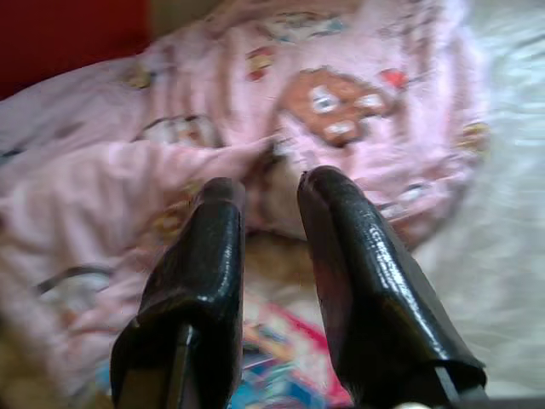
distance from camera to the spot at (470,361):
0.062m
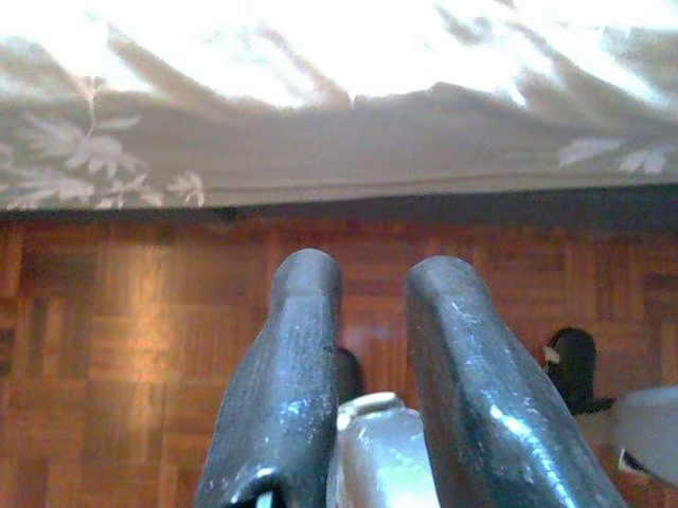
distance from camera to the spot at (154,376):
0.677m
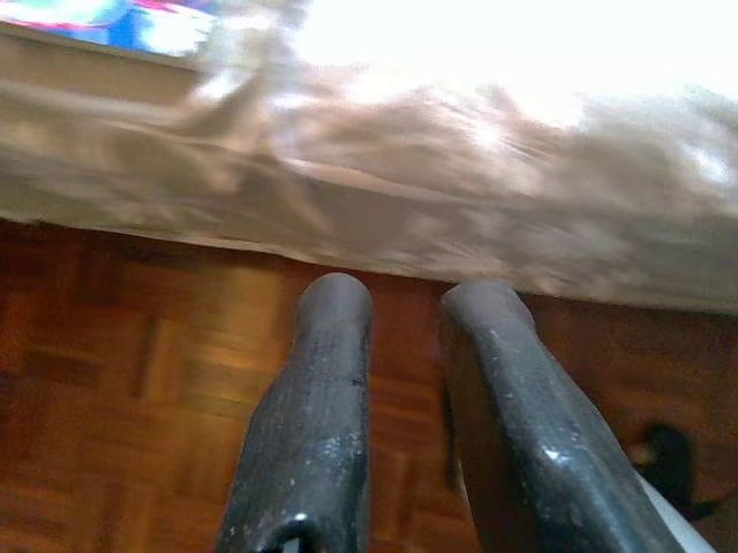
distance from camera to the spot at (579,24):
0.272m
